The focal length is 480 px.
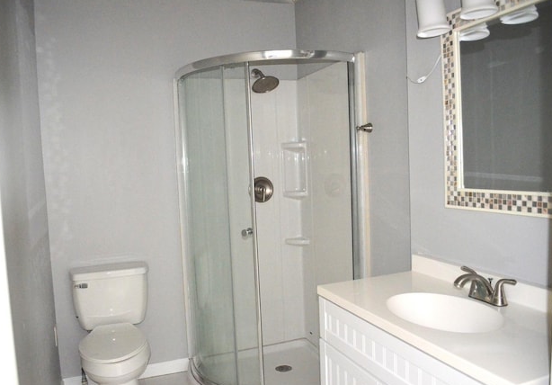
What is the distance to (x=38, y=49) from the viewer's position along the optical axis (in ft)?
9.63

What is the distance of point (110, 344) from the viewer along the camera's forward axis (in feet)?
8.80

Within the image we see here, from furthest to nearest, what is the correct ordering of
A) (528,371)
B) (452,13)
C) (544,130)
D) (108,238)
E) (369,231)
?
(108,238) → (369,231) → (452,13) → (544,130) → (528,371)

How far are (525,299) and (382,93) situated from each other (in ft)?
4.09

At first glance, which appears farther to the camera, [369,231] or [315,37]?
[315,37]

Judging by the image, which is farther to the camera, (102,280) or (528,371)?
(102,280)

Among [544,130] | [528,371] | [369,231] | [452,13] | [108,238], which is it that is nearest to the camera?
[528,371]

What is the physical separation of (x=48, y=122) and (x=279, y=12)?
1745 millimetres

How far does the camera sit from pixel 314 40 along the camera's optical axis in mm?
3274

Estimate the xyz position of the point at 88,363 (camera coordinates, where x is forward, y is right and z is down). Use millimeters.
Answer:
(2565, -996, 910)

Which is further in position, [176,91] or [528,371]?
[176,91]

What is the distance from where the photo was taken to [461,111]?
74.8 inches

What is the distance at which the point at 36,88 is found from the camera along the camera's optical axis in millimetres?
2883

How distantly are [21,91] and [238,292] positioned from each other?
60.4 inches

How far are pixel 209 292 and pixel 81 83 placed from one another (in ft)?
5.05

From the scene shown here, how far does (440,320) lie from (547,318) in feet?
1.22

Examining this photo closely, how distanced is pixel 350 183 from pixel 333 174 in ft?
0.72

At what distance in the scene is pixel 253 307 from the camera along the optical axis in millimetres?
2780

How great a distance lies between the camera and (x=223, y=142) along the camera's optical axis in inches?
108

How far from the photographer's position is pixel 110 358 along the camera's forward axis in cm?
254

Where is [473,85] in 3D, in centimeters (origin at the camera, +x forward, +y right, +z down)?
(186, 76, -41)

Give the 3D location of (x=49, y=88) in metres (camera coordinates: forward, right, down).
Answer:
(2.97, -1.39, -0.64)

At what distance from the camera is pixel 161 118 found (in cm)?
321
